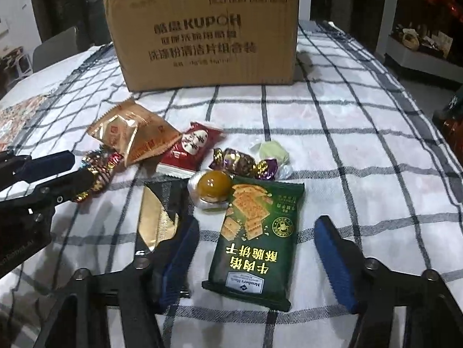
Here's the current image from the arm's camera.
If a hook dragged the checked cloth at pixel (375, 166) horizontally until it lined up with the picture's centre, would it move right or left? Left
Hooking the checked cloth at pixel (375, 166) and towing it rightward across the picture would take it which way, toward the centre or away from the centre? Away from the centre
